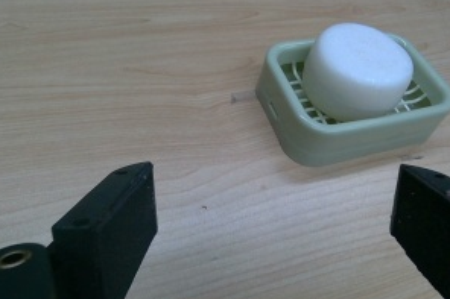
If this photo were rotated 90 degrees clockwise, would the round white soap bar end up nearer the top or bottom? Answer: bottom
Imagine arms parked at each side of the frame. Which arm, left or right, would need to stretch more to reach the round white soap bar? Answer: left
